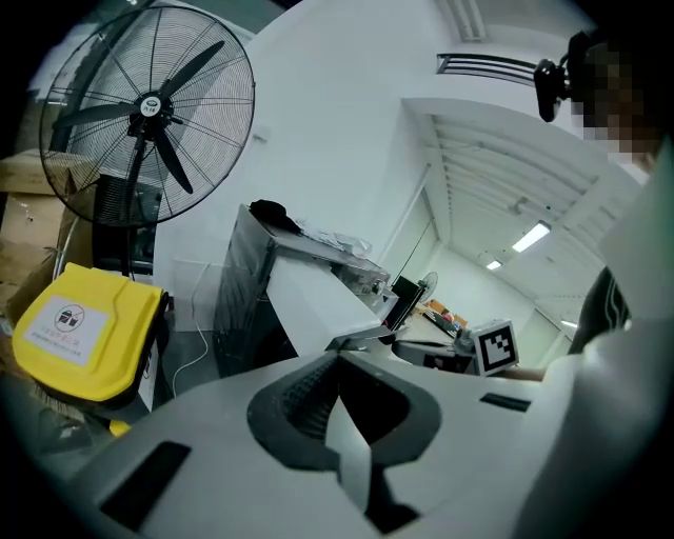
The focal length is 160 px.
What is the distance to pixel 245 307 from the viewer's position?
385 millimetres

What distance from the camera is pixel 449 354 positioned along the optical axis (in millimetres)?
189

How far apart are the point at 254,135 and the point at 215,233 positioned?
605mm

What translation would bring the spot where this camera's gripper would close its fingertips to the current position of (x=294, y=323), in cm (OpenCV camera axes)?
(-8.3, 3.9, 15.9)

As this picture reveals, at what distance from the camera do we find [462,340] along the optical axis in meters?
0.20

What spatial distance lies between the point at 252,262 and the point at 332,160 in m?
1.04

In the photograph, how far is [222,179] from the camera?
1.721 feet

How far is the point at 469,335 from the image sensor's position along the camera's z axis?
0.661 ft

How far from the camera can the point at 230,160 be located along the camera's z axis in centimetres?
50.9

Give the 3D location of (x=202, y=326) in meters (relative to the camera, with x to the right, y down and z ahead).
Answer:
(-0.839, 0.345, 0.791)

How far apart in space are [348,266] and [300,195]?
0.82 m

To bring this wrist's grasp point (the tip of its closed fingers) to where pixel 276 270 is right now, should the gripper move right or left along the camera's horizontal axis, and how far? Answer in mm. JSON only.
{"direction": "left", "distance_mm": 139}

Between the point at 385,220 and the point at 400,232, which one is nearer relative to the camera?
the point at 385,220

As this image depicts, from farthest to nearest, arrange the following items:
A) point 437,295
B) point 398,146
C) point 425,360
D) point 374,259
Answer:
point 437,295 → point 374,259 → point 398,146 → point 425,360

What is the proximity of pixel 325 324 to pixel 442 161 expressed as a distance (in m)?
2.87

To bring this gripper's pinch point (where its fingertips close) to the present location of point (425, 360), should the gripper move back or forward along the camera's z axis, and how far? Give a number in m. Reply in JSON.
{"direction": "forward", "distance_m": 0.097}

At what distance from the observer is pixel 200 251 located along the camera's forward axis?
2.534 feet

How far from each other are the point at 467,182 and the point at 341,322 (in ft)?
10.19

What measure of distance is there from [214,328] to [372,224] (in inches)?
67.82

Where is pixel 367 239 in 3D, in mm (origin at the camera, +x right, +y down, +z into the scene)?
(351, -378, 1807)

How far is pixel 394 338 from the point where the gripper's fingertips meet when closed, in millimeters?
190

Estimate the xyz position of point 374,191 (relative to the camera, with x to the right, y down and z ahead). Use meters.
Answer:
(0.380, -0.821, 1.485)

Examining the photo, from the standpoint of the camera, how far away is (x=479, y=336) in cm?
17.7

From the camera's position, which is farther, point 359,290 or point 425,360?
point 359,290

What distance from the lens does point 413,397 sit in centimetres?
5.0

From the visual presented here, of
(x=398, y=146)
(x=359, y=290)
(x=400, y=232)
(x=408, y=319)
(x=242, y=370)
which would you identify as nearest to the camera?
(x=242, y=370)

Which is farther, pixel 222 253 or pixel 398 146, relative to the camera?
pixel 398 146
